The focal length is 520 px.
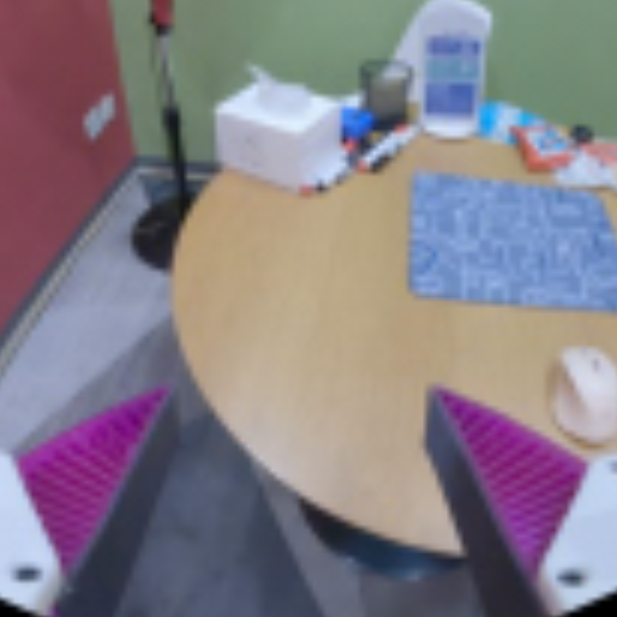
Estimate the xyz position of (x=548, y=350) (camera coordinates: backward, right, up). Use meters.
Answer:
(-0.527, 0.257, -0.055)

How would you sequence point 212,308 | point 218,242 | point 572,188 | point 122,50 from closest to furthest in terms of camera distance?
point 212,308, point 218,242, point 572,188, point 122,50

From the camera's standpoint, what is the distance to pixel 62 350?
1423mm

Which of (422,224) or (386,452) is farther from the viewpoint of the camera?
(422,224)

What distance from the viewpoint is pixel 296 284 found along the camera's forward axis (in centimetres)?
59.8

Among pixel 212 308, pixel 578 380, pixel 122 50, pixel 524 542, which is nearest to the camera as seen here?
pixel 524 542

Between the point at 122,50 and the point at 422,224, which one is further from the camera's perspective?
the point at 122,50

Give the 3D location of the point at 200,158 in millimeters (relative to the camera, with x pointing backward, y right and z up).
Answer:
(-1916, -414, 563)

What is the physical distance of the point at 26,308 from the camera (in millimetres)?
1471

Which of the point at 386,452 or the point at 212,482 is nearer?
the point at 386,452

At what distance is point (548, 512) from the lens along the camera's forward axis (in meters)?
0.095

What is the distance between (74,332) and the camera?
1.471 metres

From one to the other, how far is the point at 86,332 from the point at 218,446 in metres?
0.547

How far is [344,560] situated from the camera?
1.063 meters

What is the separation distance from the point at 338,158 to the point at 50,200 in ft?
3.760

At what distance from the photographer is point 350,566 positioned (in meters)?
1.054

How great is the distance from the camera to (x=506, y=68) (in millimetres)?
1442

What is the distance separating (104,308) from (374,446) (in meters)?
1.279

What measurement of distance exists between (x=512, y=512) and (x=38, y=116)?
1.597m

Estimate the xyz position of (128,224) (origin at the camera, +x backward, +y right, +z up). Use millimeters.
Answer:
(-1808, -651, 287)

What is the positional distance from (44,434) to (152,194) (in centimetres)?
105.7

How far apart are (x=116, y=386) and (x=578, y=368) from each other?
1.182 metres

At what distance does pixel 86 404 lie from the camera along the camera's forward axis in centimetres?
130.4
